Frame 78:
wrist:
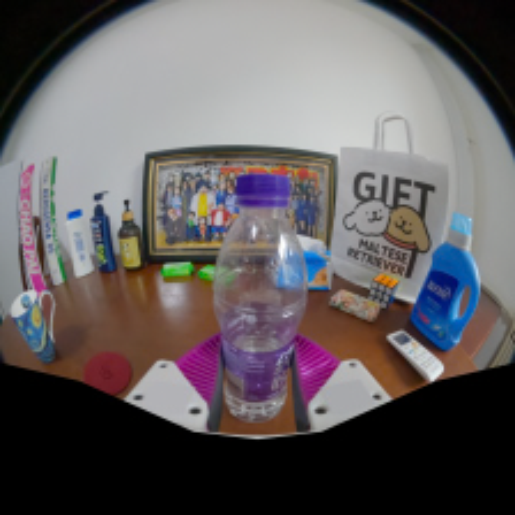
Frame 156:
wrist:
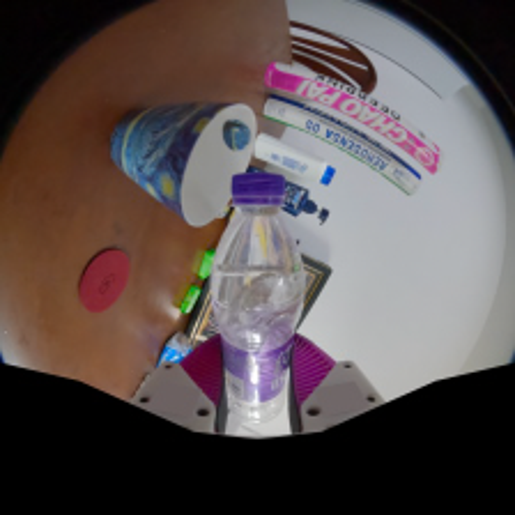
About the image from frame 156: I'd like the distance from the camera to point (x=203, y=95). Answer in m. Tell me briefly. Point (x=203, y=95) sits about 0.182 m away.
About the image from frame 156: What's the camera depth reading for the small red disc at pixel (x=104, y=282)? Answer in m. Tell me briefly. Estimated at 0.185 m.
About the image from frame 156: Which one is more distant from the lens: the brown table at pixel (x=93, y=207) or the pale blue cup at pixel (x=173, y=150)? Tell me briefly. The brown table is deeper.
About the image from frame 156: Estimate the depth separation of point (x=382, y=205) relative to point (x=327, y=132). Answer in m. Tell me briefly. by 0.254 m
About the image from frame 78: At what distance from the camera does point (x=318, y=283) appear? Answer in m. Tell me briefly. I'd estimate 0.456 m.
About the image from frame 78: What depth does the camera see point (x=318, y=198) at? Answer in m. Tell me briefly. Point (x=318, y=198) sits about 0.597 m away.
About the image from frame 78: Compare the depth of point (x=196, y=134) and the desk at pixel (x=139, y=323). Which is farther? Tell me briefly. I think point (x=196, y=134).
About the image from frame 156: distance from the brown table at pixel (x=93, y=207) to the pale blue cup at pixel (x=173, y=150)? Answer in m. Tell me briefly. My estimate is 0.119 m.
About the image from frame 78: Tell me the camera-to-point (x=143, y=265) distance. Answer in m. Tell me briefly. Estimated at 0.535 m.
